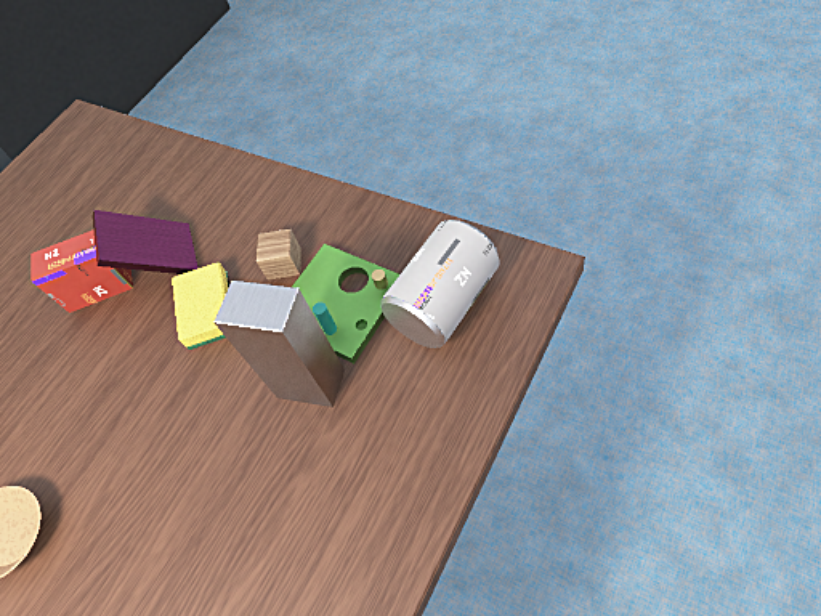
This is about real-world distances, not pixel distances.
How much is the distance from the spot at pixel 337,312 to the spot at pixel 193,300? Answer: 159 mm
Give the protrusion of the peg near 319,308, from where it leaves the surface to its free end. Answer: 42 mm
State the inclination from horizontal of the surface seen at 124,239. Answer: 42 degrees
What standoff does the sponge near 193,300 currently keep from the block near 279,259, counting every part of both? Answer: 43 mm
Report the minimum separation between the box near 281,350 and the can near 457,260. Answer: 61 mm
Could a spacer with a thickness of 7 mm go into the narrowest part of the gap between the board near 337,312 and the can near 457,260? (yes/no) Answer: yes
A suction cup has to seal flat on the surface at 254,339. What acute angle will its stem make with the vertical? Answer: 90 degrees
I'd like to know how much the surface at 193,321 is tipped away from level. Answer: 0 degrees
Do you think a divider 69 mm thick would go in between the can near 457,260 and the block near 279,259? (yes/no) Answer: yes
